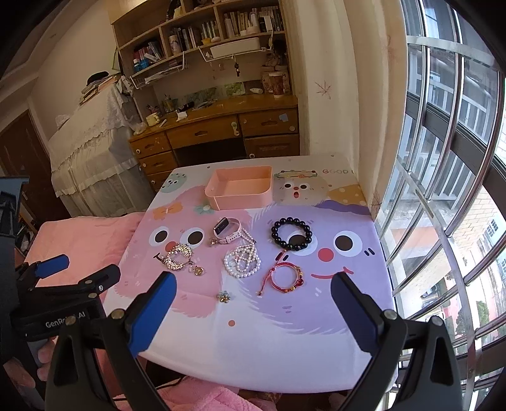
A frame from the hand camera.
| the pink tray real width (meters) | 0.189 |
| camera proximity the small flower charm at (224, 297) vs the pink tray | small flower charm |
